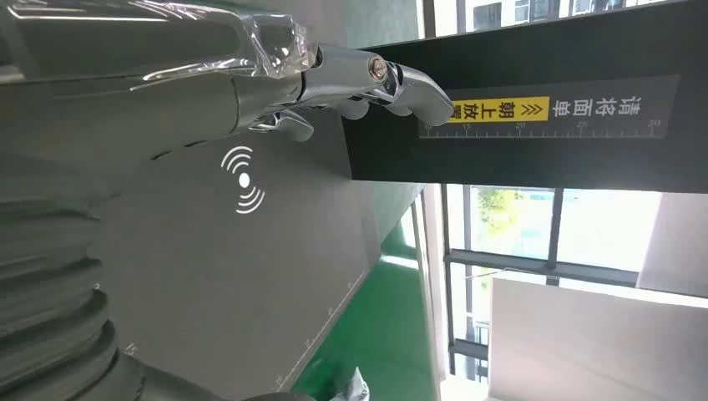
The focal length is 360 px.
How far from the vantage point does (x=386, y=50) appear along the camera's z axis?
36.2 centimetres
